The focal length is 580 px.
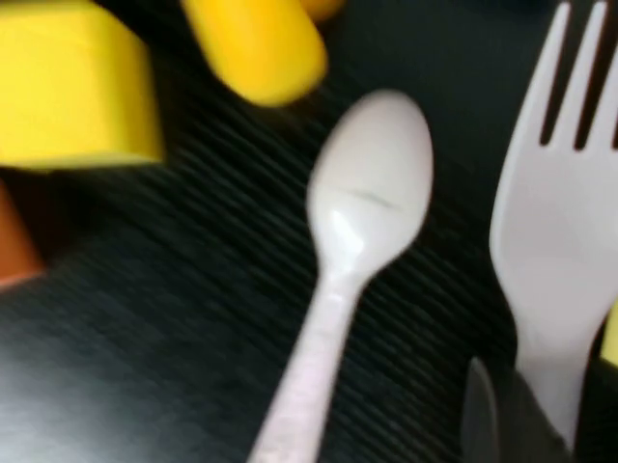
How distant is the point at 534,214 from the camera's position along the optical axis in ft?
0.726

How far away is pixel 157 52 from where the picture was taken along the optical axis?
0.223 m

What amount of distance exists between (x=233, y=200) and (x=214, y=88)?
0.141ft

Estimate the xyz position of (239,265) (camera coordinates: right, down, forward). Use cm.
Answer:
(-2.6, 0.8, 22.5)

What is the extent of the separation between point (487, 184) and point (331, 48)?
0.258 feet

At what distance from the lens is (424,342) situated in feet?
0.742

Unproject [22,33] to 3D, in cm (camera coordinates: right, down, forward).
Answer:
(-8.8, -6.5, 18.3)

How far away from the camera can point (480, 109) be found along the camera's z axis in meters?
0.223

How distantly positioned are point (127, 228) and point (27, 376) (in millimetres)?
70

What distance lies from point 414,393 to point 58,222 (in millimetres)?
151

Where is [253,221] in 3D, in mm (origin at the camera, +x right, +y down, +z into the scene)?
(-21, -9, 225)

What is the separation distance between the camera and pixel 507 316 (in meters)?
0.225

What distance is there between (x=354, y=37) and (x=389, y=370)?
0.128 meters

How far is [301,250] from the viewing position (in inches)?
8.86

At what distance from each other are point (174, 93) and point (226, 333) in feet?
0.308

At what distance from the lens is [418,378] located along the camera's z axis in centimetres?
22.6

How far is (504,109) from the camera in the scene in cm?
22.3

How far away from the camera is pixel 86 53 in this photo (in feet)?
0.599
